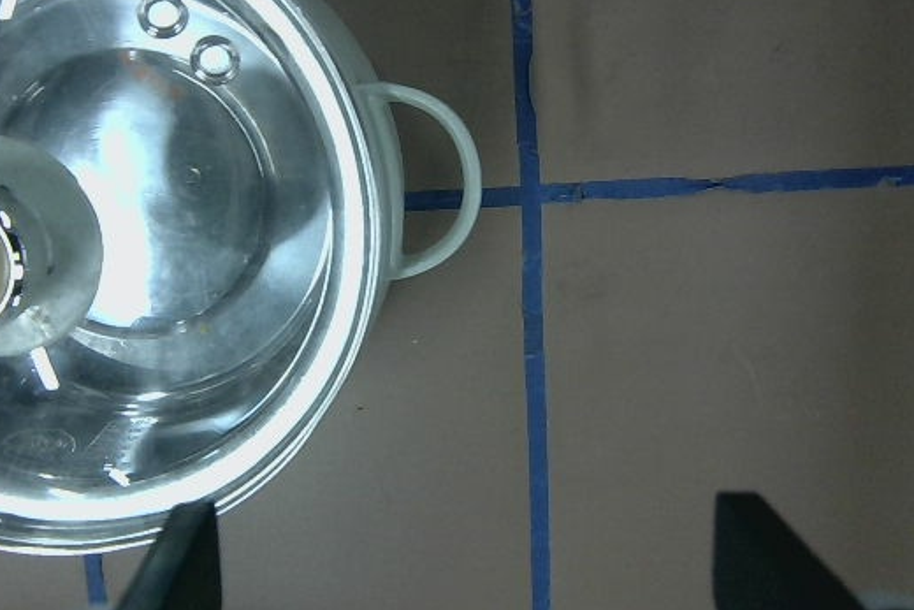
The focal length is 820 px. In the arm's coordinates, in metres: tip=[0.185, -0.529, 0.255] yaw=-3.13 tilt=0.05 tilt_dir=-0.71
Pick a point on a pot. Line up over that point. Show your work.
Pot: at (118, 153)
Going straight down, the gripper lands at: (445, 292)
Offset right in the image ≈ -0.144 m
Offset up in the image ≈ 0.075 m
Image right, in the arm's axes = (cos(yaw), sin(yaw)) = (cos(-3.13), sin(-3.13)) = (-1.000, -0.012)
Image up, in the arm's axes = (-sin(yaw), cos(yaw)) = (0.012, -1.000)
Move = offset right * image right + offset up * image up = -0.144 * (-1.000, -0.012) + 0.075 * (0.012, -1.000) = (0.145, -0.073) m
New position = tip + move = (0.185, -0.529) + (0.145, -0.073) = (0.330, -0.602) m
Length of the move = sqrt(0.145^2 + (-0.073)^2) = 0.162 m
Lined up already (within 0.02 m)? 0.162 >= 0.02, so no
